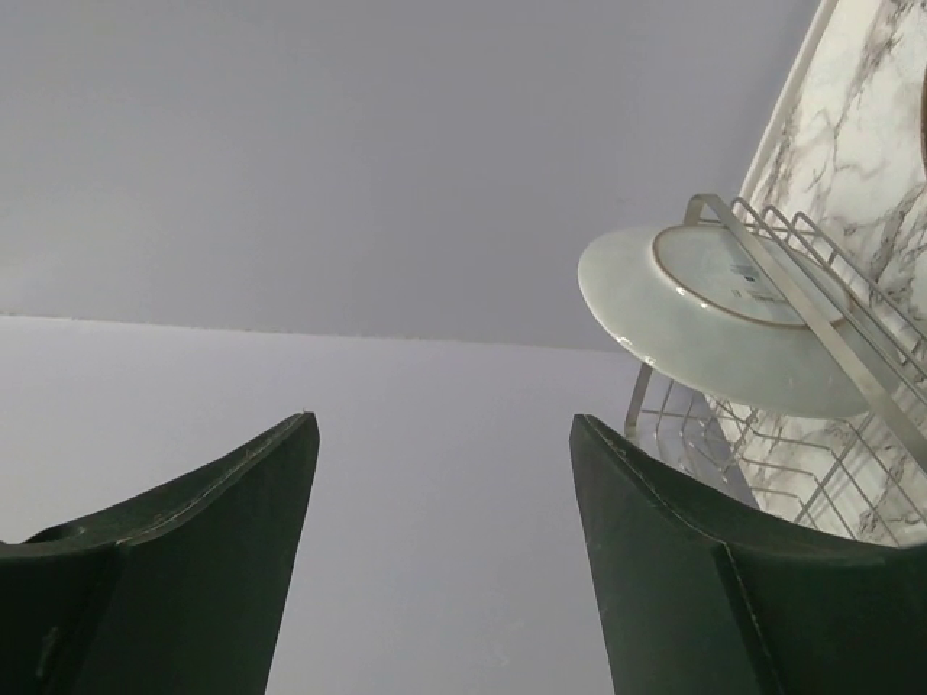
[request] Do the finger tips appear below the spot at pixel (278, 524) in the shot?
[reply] No.
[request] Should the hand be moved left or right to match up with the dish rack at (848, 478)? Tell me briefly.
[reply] Right, as far as I can tell.
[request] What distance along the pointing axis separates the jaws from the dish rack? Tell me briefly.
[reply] Looks like 123mm.
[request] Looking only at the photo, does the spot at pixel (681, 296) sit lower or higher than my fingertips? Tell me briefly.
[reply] The spot at pixel (681, 296) is higher in the photo.
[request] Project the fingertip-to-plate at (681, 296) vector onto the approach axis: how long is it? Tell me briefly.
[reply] 166mm ahead.
